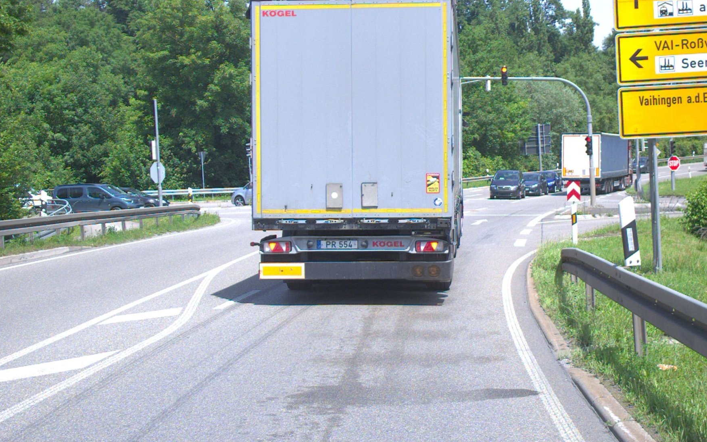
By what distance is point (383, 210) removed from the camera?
55.6 ft

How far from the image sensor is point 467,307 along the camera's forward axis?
17.3m

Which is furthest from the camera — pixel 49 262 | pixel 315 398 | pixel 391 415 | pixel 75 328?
pixel 49 262

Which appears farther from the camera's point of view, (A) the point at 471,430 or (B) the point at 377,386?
(B) the point at 377,386

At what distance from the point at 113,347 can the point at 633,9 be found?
10427mm

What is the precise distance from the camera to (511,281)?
21.8 m

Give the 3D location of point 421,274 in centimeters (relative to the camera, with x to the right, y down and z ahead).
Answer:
(84, 66, 1700)

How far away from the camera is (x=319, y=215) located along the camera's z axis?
55.7 feet

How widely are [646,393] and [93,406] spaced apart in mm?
3828

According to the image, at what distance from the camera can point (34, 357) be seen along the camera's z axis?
12.3m

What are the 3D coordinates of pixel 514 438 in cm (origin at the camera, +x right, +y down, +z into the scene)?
(99, 132, 847)

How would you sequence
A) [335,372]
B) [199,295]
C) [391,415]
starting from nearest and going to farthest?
[391,415], [335,372], [199,295]

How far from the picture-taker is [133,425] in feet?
29.4

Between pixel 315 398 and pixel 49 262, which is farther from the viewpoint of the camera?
pixel 49 262

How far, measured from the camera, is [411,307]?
17346 millimetres

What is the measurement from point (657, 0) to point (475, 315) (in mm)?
6429

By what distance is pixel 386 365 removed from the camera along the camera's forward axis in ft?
39.5

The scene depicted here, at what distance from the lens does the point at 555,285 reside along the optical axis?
63.0ft

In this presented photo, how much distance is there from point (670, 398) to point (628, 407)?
357 millimetres

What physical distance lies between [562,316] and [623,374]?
5309mm

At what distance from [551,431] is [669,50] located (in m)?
12.6

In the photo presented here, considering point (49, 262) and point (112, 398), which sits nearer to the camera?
point (112, 398)

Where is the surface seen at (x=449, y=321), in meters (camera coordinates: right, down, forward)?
(1.13, 1.18, 16.28)
